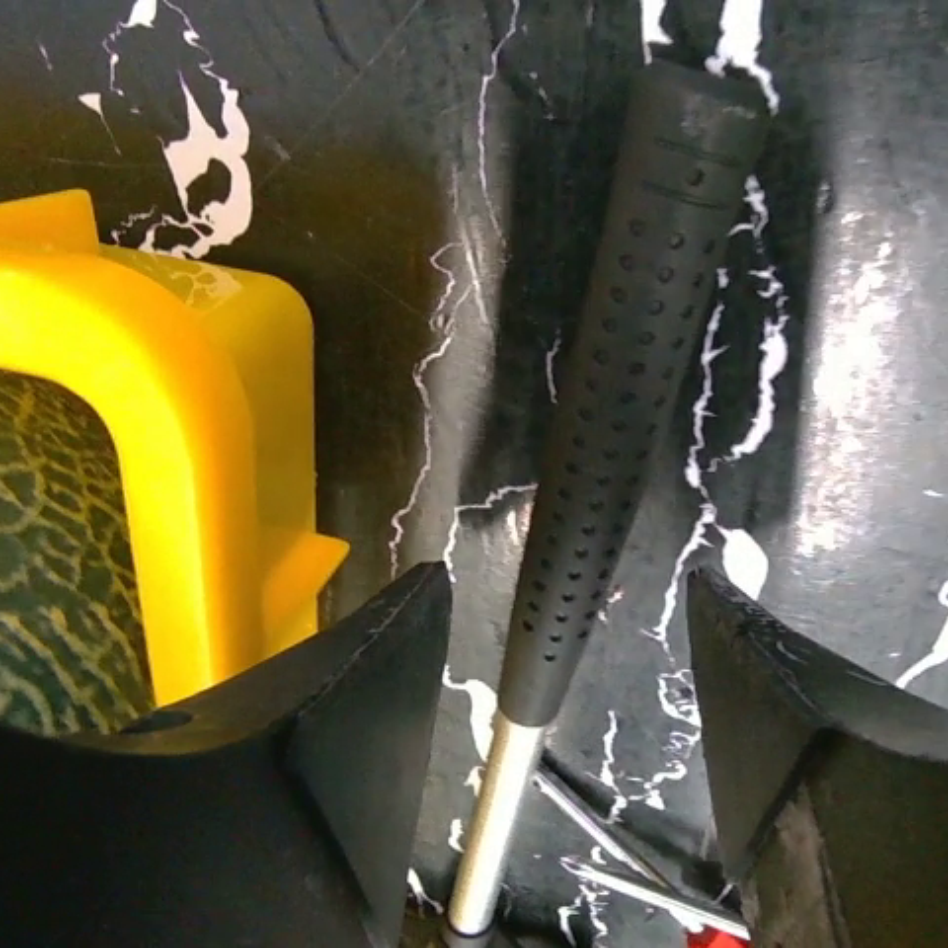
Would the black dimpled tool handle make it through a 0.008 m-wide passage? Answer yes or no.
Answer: No
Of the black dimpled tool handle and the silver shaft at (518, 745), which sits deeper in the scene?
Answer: silver shaft
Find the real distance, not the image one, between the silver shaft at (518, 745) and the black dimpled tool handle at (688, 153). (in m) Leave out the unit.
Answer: 0.125
